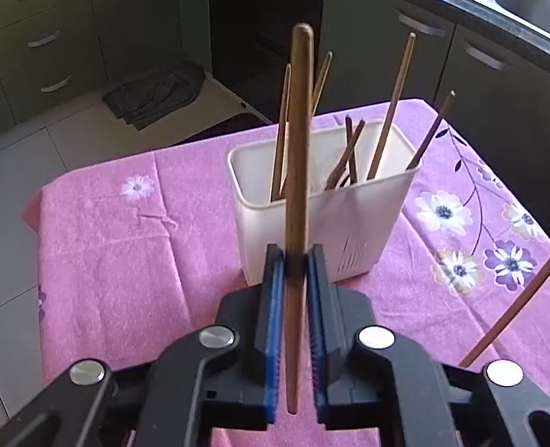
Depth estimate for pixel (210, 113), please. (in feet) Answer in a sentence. From where the picture was taken, pixel (210, 113) is about 5.6 feet away.
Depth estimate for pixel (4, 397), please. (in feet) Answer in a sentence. From where the picture was taken, pixel (4, 397) is about 3.0 feet away.
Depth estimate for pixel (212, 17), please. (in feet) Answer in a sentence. From where the picture was taken, pixel (212, 17) is about 4.8 feet away.
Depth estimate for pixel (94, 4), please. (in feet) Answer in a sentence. From where the picture was taken, pixel (94, 4) is about 4.5 feet away.
